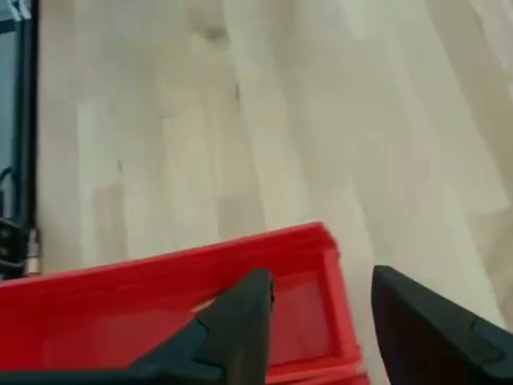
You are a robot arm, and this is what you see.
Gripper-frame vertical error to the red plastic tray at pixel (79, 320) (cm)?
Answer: Shift 16.4 centimeters down.
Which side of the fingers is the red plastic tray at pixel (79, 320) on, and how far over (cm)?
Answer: Maybe 20.2 centimeters left.
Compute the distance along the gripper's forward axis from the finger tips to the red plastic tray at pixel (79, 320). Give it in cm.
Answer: Something like 22.3 centimeters.
